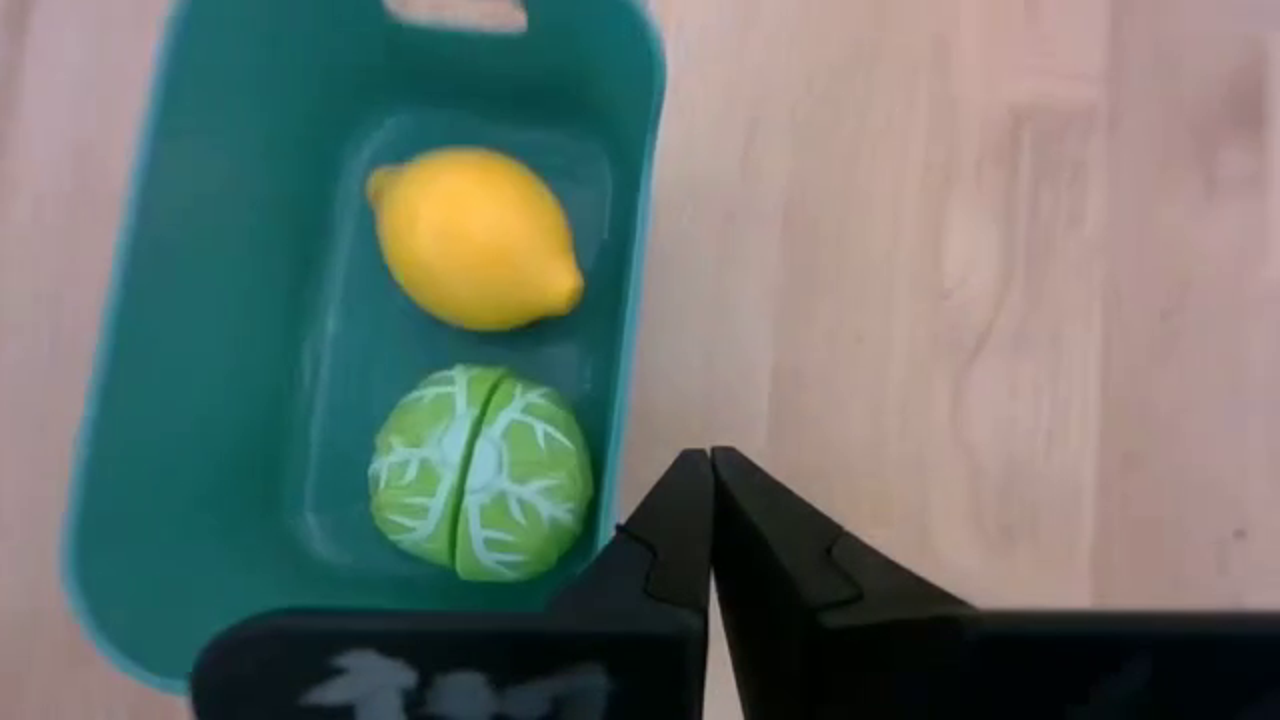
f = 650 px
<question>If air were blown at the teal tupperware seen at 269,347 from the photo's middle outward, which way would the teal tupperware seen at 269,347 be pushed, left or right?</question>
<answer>Left</answer>
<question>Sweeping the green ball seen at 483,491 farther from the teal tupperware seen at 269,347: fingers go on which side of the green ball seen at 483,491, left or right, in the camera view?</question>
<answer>Left</answer>
